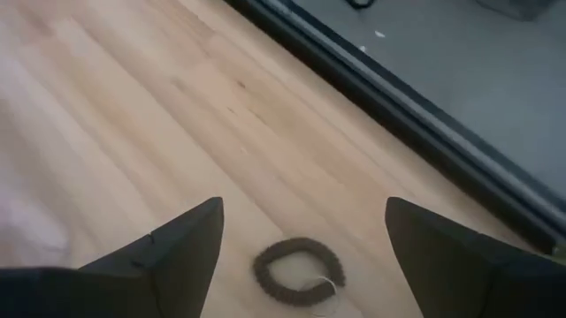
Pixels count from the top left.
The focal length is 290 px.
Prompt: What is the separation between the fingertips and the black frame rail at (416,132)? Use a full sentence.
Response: The distance from the fingertips to the black frame rail at (416,132) is 17.9 cm.

